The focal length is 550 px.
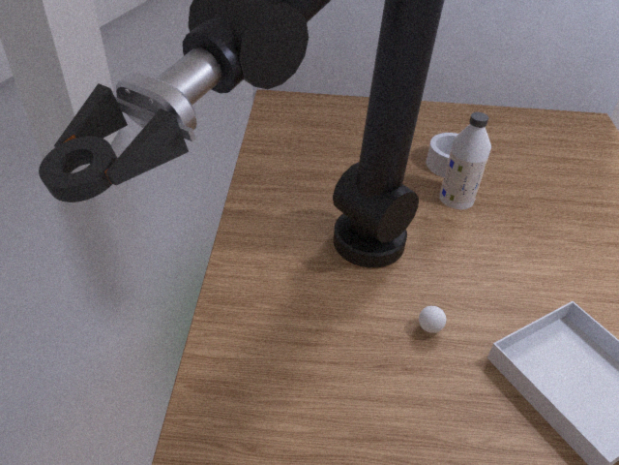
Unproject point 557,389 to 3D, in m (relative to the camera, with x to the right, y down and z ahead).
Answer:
(0.342, 0.216, 0.755)

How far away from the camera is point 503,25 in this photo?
1.209 metres

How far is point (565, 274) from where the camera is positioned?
36.37 inches

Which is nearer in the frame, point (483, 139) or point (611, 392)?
point (611, 392)

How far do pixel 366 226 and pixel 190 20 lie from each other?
1.320ft

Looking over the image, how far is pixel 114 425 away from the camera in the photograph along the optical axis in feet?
4.968

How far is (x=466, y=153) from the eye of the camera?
3.146ft

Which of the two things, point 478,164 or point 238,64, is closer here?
point 238,64

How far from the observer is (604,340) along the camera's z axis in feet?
2.629

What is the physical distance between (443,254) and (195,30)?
56.9 centimetres

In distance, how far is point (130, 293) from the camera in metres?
1.867

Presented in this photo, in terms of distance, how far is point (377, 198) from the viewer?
84.1 centimetres

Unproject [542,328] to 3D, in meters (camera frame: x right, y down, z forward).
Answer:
(0.353, 0.146, 0.832)

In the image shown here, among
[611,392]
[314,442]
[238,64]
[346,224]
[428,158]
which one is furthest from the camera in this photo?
[428,158]

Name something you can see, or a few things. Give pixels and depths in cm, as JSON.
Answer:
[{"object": "bottle", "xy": [466, 164], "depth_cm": 97.2}, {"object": "ball", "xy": [432, 319], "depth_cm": 79.6}]

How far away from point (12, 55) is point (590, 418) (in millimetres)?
2105

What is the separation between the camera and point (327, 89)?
134.0 centimetres

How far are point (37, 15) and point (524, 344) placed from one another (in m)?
1.871
